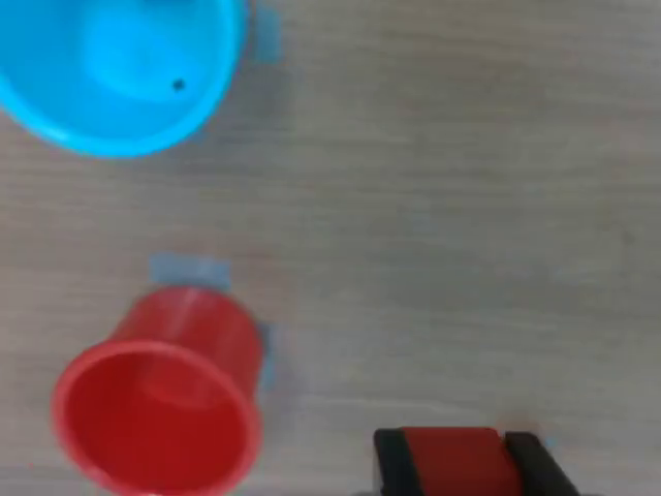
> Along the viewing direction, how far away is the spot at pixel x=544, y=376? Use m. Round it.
0.36
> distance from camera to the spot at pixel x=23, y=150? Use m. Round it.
0.32
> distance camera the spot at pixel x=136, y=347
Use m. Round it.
0.28
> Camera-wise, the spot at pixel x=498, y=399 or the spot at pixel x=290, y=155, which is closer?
spot at pixel x=290, y=155
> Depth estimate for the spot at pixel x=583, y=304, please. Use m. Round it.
0.34
